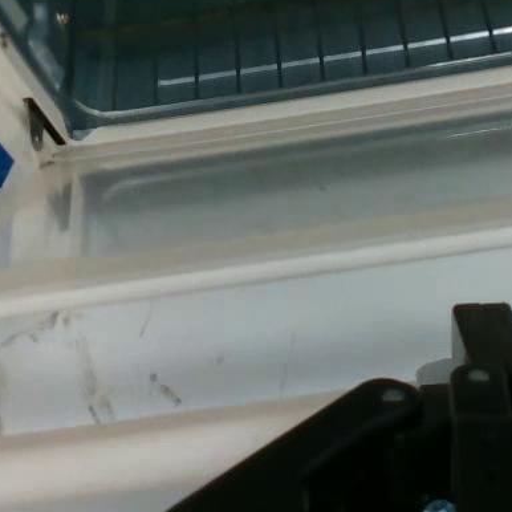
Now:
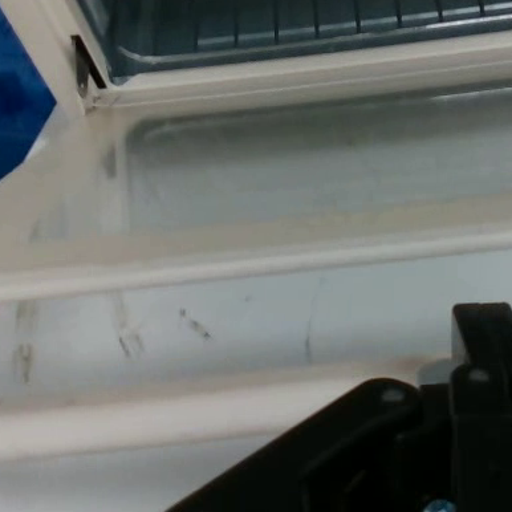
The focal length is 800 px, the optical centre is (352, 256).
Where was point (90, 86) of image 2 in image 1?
[47, 142]
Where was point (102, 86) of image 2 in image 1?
[61, 143]
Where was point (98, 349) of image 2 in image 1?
[68, 419]
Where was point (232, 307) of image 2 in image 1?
[203, 370]
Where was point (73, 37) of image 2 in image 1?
[26, 100]
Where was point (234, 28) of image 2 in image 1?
[196, 70]
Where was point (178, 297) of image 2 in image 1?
[148, 361]
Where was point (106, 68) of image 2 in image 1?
[64, 123]
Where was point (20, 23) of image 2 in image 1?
out of view
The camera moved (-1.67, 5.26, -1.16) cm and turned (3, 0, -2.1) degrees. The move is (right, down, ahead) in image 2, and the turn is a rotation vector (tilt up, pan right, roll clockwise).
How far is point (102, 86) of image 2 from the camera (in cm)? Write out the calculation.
Match in image 1: (61, 143)
Lens distortion: small
Corrected for the turn = (61, 143) rotated by (-3, 0, 2.1) degrees = (66, 175)
Parallax in y = 175 - 86 = 89 px
Pixels from centre = 175 - 256 = -81 px
Depth = (focal length * move down - pixels from centre * move ahead) / parallax = (800 * 5.26 - (-81) * (-1.16)) / 89 = (4208 - 93.96) / 89 = 4114.04 / 89 = 46.2 cm
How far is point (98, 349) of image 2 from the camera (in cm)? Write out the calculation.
Match in image 1: (68, 419)
Lens distortion: small
Corrected for the turn = (68, 419) rotated by (-3, 0, 2.1) degrees = (58, 452)
Parallax in y = 452 - 349 = 103 px
Pixels from centre = 452 - 256 = 196 px
Depth = (focal length * move down - pixels from centre * move ahead) / parallax = (800 * 5.26 - 196 * (-1.16)) / 103 = (4208 - (-227.36)) / 103 = 4435.36 / 103 = 43.1 cm
